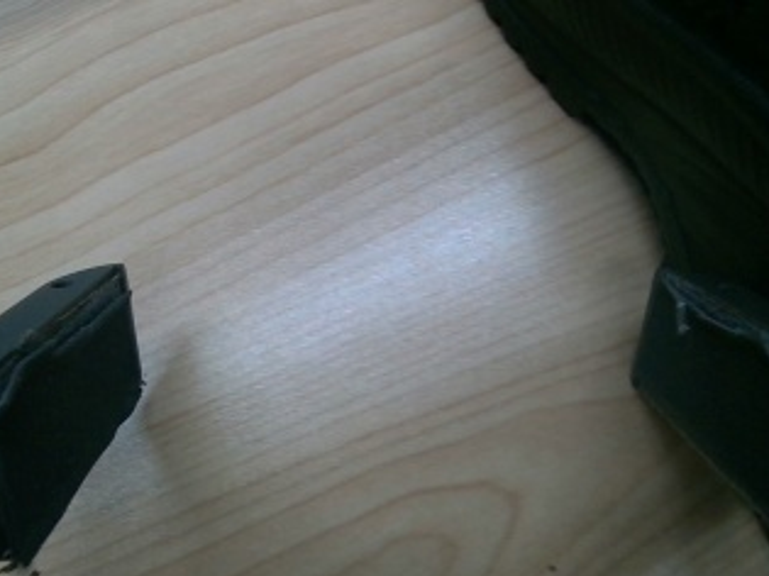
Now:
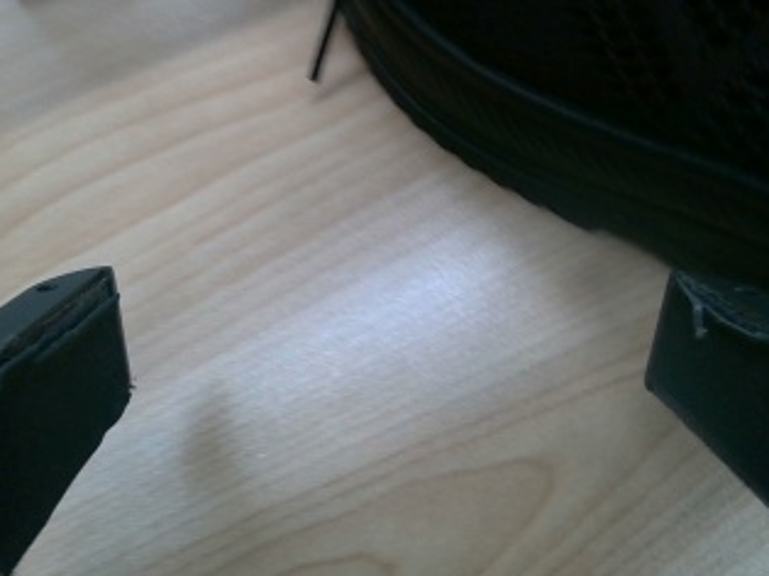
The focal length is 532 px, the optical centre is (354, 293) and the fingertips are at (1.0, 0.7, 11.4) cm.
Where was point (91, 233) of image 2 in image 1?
[173, 127]
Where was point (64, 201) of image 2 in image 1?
[140, 92]
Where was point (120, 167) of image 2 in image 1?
[201, 57]
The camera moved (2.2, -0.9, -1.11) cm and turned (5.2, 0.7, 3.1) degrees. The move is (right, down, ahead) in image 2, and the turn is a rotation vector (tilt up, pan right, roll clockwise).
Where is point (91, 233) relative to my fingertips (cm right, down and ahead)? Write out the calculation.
Same point in image 1: (173, 127)
Lens distortion: small
Corrected for the turn = (173, 127) rotated by (-5.2, -0.7, -3.1) degrees = (163, 188)
Disparity in x = 163 - 91 = 72 px
Pixels from centre = 163 - 354 = -191 px
Depth = (focal length · move right - pixels from centre · move ahead) / disparity = (532 · 2.2 - (-191) · (-1.11)) / 72 = (1170.4 - 212.01) / 72 = 958.39 / 72 = 13.3 cm
Right of the camera = (x - centre x) · depth / focal length = (91 - 354) · 13.3 / 532 = -6.6 cm
Down from the camera = (y - centre y) · depth / focal length = (233 - 293) · 13.3 / 532 = -1.5 cm
Offset = (right, down, depth) - fingertips = (-6.6, -1.5, 13.3) - (1.0, 0.7, 11.4) = (-7.6, -2.2, 1.9) cm
Would the fingertips close on that exact spot? no
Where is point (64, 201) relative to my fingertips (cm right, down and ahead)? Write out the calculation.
Same point in image 1: (140, 92)
Lens distortion: small
Corrected for the turn = (140, 92) rotated by (-5.2, -0.7, -3.1) degrees = (130, 156)
Disparity in x = 130 - 64 = 66 px
Pixels from centre = 130 - 354 = -224 px
Depth = (focal length · move right - pixels from centre · move ahead) / disparity = (532 · 2.2 - (-224) · (-1.11)) / 66 = (1170.4 - 248.64) / 66 = 921.76 / 66 = 14.0 cm
Right of the camera = (x - centre x) · depth / focal length = (64 - 354) · 14.0 / 532 = -7.6 cm
Down from the camera = (y - centre y) · depth / focal length = (201 - 293) · 14.0 / 532 = -2.4 cm
Offset = (right, down, depth) - fingertips = (-7.6, -2.4, 14.0) - (1.0, 0.7, 11.4) = (-8.6, -3.1, 2.6) cm
Would the fingertips close on that exact spot? no
